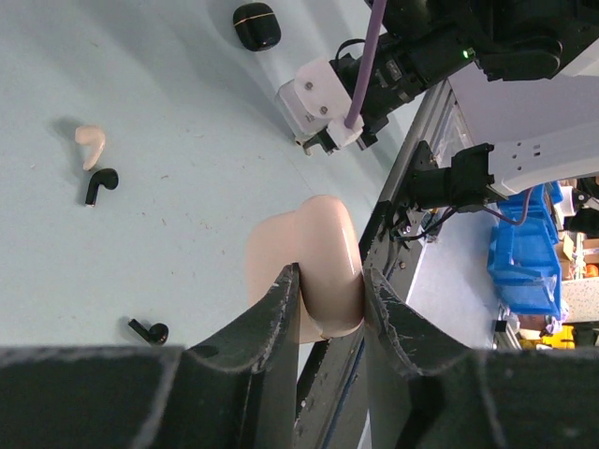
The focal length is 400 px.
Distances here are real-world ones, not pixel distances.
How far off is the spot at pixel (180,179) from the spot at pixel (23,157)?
4.3 inches or so.

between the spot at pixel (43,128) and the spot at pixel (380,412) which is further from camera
the spot at pixel (43,128)

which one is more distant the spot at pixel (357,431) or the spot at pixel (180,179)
The more distant is the spot at pixel (357,431).

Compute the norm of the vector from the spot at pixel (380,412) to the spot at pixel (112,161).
About 11.5 inches apart.

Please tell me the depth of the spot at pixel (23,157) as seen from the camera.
It's roughly 11.0 inches from the lens.

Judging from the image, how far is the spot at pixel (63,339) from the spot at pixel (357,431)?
The distance is about 14.1 inches.

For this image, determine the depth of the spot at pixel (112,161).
Approximately 12.5 inches.

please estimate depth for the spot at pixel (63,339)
The spot at pixel (63,339) sits about 11.2 inches away.

